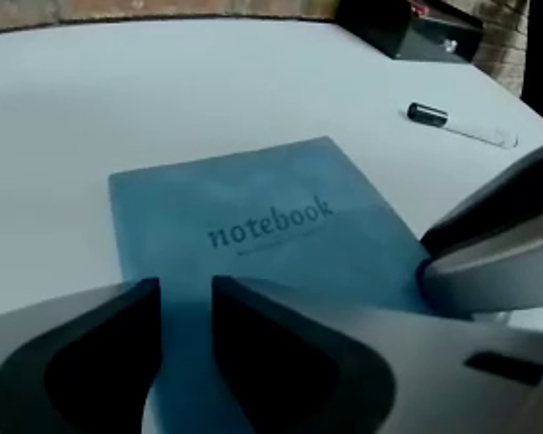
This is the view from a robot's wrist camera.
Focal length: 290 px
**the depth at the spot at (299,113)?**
0.240 m

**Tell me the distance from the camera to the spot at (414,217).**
0.196 m

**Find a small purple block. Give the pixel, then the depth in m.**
I don't see any small purple block in this image.

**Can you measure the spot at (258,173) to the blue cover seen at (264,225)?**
0.036 m

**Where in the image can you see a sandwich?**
I don't see a sandwich.

